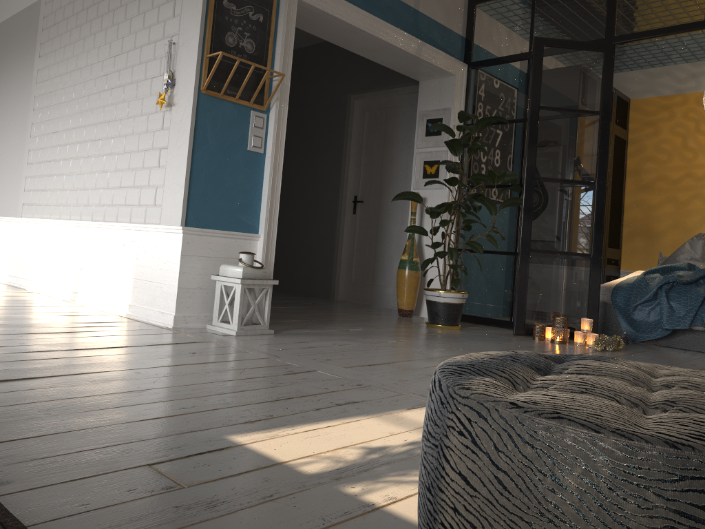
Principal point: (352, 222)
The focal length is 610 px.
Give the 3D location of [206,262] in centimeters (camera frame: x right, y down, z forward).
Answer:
(-89, 24, 371)

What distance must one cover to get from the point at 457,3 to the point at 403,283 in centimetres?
261

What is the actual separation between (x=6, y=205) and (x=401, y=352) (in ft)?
14.2

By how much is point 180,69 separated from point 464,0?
3.08 meters

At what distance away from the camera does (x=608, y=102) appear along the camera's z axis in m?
4.72

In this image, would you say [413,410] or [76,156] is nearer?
[413,410]

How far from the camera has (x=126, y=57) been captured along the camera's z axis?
13.9 ft

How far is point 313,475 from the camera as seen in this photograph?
4.61ft

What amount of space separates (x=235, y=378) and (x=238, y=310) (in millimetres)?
1156

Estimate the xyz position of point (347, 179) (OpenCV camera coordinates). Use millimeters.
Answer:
(-58, -484, 6799)

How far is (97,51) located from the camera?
4.59m

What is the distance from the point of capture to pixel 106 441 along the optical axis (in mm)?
1518

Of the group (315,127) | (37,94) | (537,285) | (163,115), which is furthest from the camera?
(315,127)

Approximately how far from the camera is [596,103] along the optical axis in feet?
15.5

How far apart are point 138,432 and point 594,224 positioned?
12.9 feet

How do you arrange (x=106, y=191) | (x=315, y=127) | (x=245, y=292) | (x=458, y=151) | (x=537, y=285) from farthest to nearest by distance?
(x=315, y=127) > (x=458, y=151) > (x=537, y=285) > (x=106, y=191) > (x=245, y=292)

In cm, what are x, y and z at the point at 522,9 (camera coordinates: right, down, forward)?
(149, -187, 535)

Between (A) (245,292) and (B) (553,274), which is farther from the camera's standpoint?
(B) (553,274)

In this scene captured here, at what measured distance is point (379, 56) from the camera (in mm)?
5234

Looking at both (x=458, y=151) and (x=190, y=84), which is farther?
(x=458, y=151)

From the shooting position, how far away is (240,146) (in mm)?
3872

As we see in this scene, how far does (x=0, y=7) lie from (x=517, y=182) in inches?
221

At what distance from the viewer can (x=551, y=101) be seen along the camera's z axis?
15.5ft
